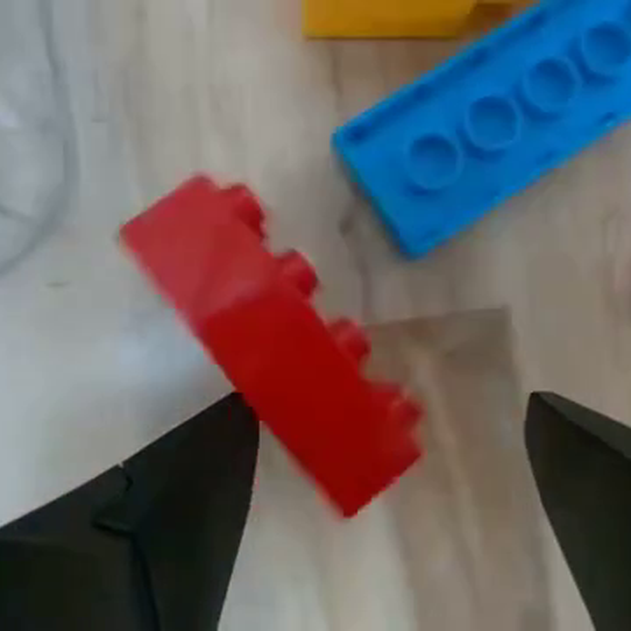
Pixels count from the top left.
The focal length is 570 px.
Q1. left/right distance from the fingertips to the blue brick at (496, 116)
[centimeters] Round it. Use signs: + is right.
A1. 2

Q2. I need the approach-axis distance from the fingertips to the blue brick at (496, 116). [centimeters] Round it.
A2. 3

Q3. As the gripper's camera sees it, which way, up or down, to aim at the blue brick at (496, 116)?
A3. up

